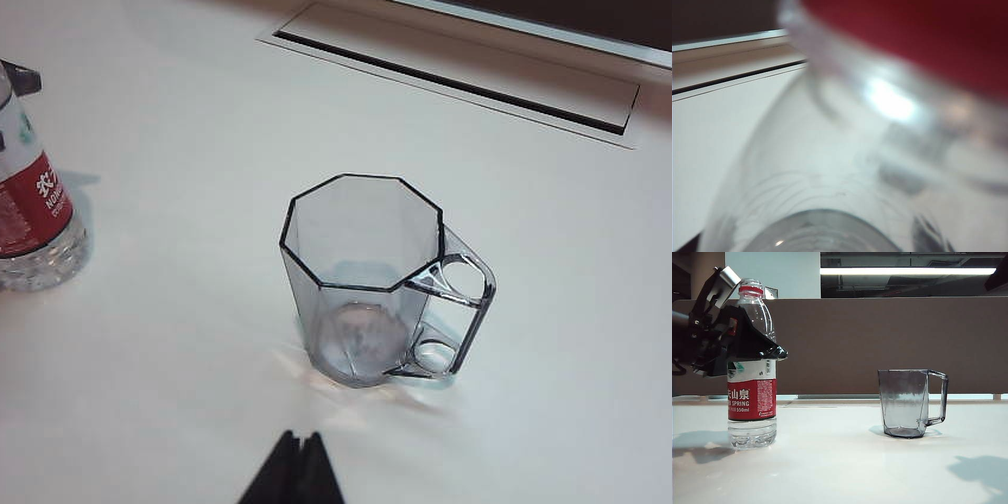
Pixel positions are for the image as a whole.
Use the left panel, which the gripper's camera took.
| the mug seen at x=360, y=270 real width | 0.091 m |
| camera depth of the mug seen at x=360, y=270 | 0.323 m |
